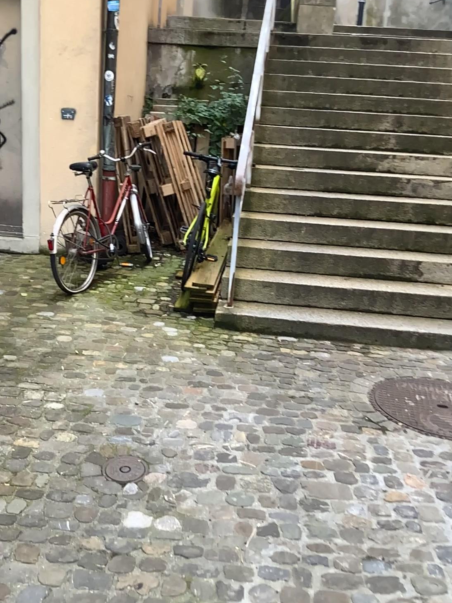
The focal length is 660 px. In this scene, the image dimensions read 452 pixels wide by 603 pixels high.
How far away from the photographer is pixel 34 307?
4479 millimetres

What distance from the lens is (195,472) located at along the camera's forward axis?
8.94 feet

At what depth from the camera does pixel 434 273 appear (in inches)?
187

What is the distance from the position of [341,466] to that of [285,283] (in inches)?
79.6

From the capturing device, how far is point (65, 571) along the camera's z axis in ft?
6.98

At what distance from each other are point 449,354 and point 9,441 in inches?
107

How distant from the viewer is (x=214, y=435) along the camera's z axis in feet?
9.89

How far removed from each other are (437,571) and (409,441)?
0.92 metres

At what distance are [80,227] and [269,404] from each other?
2230 mm

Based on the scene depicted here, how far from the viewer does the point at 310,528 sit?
2.42 metres

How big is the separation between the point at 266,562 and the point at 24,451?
3.79 feet

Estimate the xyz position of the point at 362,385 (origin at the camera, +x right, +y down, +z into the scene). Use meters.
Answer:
(0.76, 0.47, 3.71)

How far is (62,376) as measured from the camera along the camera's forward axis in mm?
3494

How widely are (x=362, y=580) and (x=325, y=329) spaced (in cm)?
237

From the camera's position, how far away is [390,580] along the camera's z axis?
218 centimetres

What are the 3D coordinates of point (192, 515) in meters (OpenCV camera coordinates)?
(-0.13, 0.79, 2.45)

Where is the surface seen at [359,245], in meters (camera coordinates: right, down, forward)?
(1.01, -0.42, 5.00)

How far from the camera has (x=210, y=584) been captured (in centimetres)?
212
